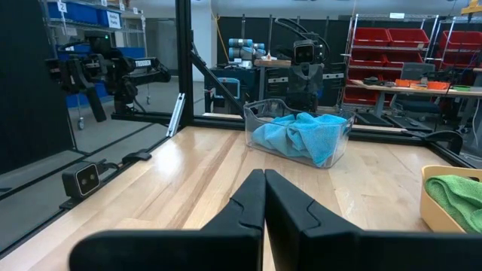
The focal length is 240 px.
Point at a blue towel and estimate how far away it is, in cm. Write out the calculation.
Position in the image: (302, 136)
Opposite edges: (271, 122), (336, 144)
Size in pixels = √((336 − 271)² + (144 − 122)²) = 69 px
Actual size ≈ 15.4 cm
Distance from the camera = focal length × actual size ÷ size in pixels = 240 × 15.4 ÷ 69 = 53.6 cm
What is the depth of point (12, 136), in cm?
205.9
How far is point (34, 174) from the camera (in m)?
2.083
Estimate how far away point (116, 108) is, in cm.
82.8
